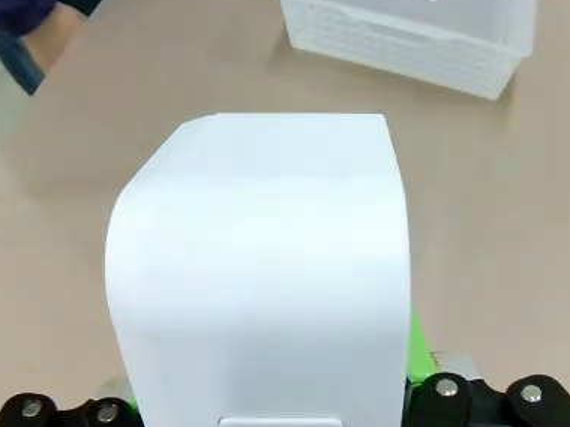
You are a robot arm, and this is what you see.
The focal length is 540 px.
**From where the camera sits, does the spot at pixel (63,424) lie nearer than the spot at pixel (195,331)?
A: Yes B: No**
B

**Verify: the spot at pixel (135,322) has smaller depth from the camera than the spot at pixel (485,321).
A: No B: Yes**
B

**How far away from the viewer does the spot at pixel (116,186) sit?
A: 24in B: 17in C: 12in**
B

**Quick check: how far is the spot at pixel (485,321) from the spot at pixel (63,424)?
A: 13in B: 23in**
A

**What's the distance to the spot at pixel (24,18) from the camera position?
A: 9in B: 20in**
B

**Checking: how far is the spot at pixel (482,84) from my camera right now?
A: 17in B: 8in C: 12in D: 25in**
A

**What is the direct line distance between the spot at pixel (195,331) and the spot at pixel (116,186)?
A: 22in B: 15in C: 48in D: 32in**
B

